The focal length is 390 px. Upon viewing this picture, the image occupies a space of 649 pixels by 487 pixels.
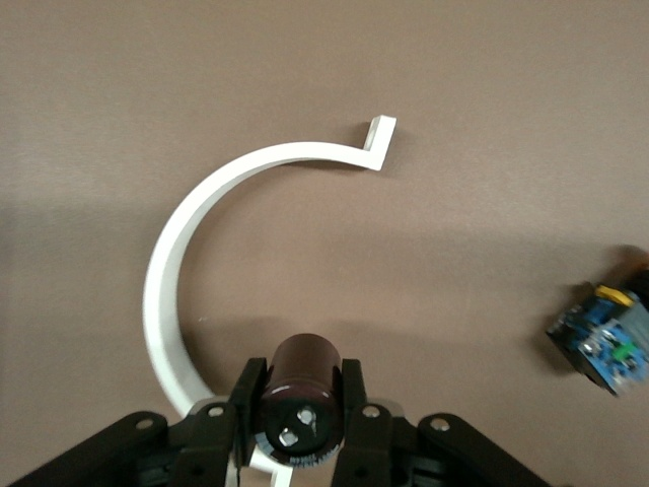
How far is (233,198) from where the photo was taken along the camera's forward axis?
19.6 cm

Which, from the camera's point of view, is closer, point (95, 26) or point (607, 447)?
point (95, 26)

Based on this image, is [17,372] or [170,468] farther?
[17,372]

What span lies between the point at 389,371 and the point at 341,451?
12.3 centimetres

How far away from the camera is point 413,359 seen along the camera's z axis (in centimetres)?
21.1

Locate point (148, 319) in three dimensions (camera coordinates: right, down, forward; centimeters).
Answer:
(-8.1, 3.2, 17.6)

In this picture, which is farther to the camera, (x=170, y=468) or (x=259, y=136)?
(x=259, y=136)

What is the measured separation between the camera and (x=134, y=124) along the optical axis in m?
0.19

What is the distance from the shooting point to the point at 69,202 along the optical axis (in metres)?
0.20

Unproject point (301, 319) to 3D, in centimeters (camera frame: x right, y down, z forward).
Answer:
(-1.4, 3.7, 20.5)

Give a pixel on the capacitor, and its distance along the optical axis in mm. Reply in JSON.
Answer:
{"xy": [301, 390], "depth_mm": 119}

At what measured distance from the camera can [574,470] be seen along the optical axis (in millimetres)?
222

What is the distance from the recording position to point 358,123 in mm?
200

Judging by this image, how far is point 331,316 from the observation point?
206mm

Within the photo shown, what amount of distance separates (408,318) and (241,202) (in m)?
0.11

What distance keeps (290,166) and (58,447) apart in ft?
0.62

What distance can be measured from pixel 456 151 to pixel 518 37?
2.59 inches

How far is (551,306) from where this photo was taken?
212mm
